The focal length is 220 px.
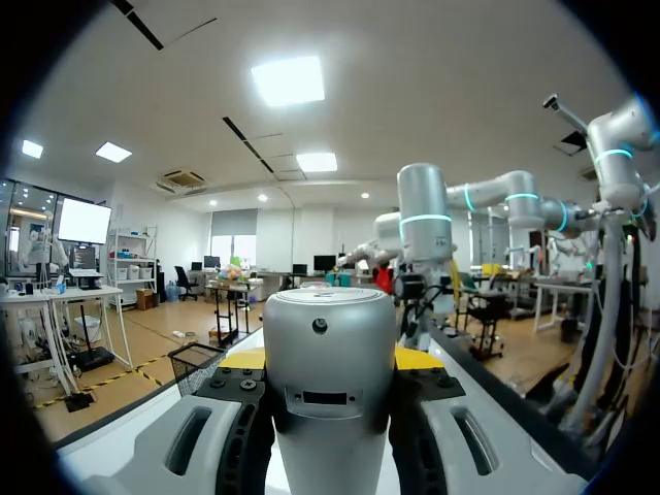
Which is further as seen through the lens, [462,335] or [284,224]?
[284,224]

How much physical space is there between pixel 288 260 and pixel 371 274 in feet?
6.36

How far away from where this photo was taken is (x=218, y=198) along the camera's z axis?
444.5 cm

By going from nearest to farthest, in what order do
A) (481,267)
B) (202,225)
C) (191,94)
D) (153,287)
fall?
(191,94) → (153,287) → (481,267) → (202,225)

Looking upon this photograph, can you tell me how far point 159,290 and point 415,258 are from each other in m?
5.26

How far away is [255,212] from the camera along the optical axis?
5060 millimetres

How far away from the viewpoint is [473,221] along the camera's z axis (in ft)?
13.99

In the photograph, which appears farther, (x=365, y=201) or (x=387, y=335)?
(x=365, y=201)

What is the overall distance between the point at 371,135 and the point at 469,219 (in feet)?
11.00

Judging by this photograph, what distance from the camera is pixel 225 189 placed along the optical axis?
4041 millimetres

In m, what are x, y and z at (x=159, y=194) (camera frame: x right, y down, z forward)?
(-4.099, -1.420, 3.721)

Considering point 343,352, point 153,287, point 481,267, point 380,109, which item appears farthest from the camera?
point 481,267

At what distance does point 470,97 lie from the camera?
1443mm

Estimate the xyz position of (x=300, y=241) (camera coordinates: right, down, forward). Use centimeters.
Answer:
(-80.1, -31.0, 501.6)

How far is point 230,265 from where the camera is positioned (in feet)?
7.37

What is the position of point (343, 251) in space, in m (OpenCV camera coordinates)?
(0.199, -0.094, 4.986)

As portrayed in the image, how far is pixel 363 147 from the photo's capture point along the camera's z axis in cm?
285.9

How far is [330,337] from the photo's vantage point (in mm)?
67

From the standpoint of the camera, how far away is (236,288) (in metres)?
2.05

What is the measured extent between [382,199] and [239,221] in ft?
11.51

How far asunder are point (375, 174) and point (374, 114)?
1.76m

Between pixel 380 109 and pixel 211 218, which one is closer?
pixel 380 109

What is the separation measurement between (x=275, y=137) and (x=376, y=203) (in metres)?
3.20
